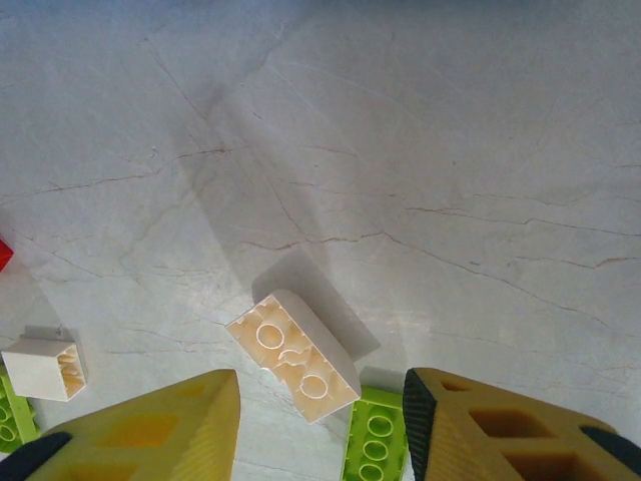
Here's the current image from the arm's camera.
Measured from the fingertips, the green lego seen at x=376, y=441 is 13.0cm away.
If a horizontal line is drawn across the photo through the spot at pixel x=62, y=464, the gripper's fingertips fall above it.
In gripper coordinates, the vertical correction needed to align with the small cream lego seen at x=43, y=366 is 9.3cm down.
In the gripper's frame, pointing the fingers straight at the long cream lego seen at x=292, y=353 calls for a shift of 1.3cm left and 5.5cm down.
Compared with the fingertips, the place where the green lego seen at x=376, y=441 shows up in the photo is lower.
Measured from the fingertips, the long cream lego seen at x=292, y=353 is 9.3cm away.
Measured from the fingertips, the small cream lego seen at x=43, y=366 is 21.3cm away.
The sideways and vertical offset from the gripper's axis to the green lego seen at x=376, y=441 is 2.9cm right and 10.8cm down.
